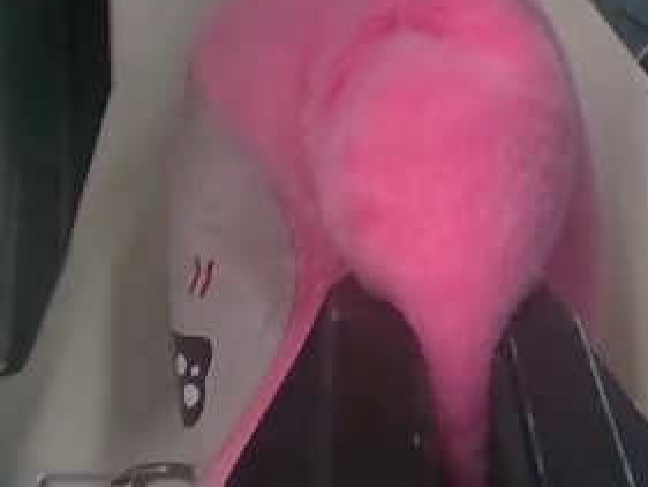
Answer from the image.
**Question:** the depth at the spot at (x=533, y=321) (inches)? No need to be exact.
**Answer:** 3in.

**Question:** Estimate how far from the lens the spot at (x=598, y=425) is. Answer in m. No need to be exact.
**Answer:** 0.07m.

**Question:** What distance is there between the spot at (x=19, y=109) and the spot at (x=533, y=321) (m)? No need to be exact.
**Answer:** 0.10m.

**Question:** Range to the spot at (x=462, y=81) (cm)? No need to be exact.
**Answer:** 8cm.

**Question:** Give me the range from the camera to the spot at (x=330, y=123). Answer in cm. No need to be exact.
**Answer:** 8cm.

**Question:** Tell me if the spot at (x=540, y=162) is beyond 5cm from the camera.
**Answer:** Yes.

